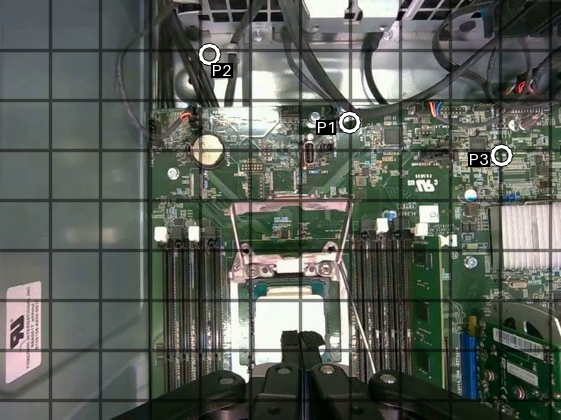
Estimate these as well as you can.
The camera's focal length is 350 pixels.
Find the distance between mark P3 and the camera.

233 mm

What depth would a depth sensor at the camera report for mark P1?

233 mm

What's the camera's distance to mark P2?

251 mm

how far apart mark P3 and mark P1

106 mm

